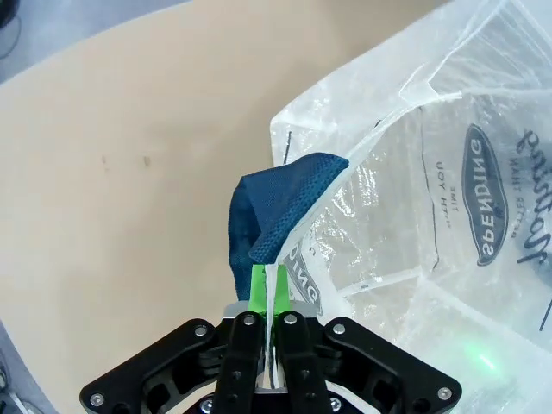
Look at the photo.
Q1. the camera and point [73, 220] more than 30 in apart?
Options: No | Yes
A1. No

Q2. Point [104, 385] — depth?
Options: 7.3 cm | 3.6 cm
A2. 7.3 cm

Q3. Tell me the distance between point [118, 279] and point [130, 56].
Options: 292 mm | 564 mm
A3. 292 mm

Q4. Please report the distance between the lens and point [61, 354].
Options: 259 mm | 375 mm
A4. 375 mm

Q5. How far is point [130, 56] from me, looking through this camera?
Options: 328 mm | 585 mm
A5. 328 mm

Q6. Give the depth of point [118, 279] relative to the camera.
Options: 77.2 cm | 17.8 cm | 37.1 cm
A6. 37.1 cm

